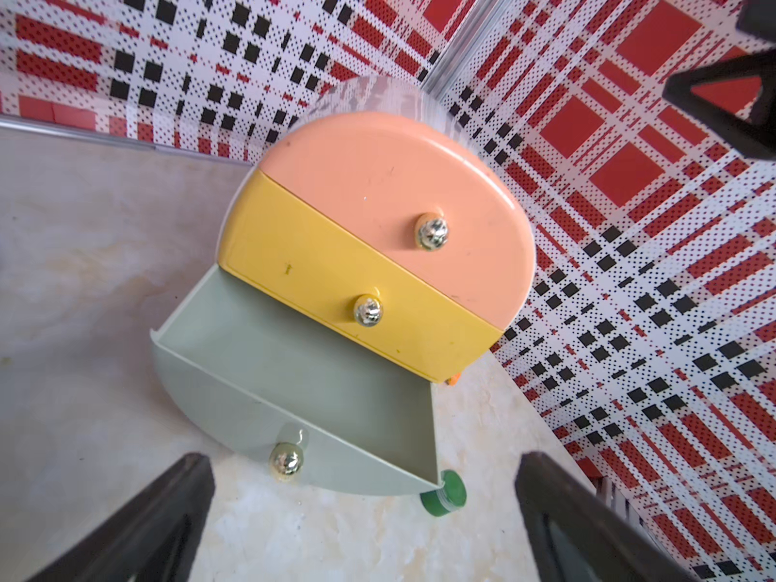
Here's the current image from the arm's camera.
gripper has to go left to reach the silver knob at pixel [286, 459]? yes
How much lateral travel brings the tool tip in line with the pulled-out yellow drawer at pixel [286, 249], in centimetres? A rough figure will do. left by 5 centimetres
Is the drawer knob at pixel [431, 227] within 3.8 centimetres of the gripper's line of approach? no
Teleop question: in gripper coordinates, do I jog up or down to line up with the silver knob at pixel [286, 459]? down
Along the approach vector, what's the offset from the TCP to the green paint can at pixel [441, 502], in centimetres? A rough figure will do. ~14 centimetres
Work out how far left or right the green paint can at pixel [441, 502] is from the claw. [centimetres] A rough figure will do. right by 8 centimetres
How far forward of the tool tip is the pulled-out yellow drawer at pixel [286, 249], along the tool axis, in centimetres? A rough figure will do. ~15 centimetres
